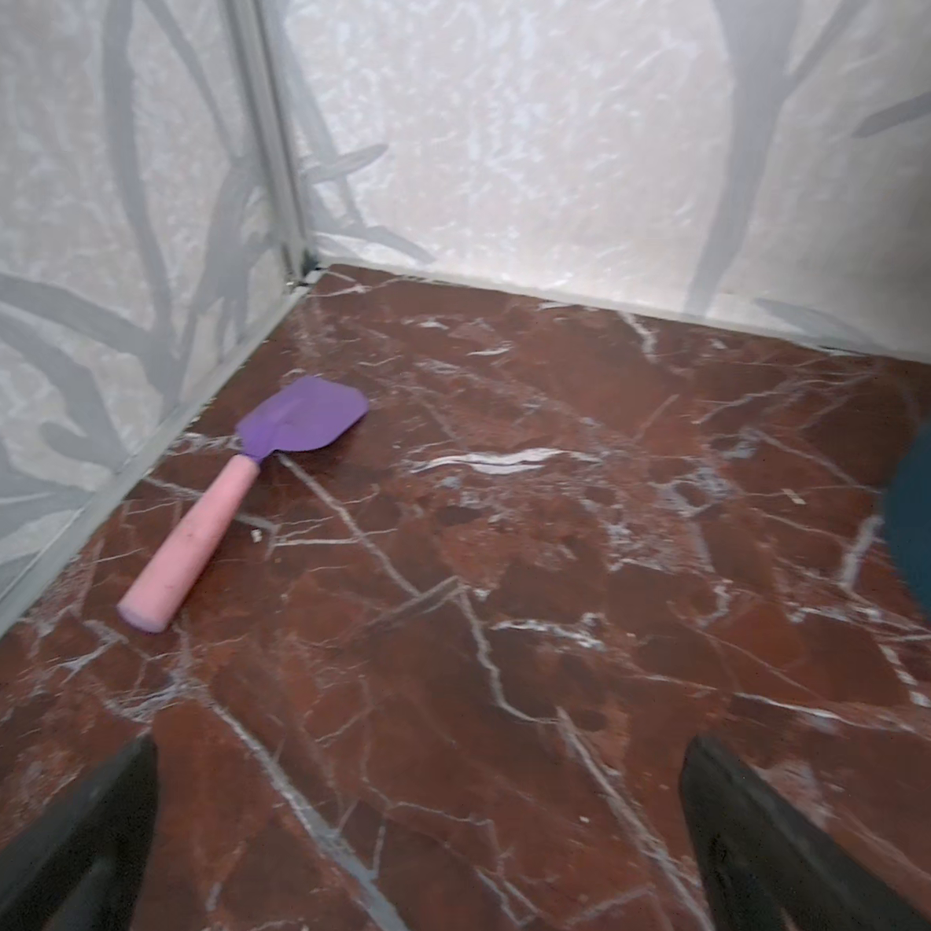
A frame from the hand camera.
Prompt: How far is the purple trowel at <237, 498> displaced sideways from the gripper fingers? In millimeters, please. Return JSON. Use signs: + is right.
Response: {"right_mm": -102}

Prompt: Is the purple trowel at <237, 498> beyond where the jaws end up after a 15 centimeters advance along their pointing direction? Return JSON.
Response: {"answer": true}

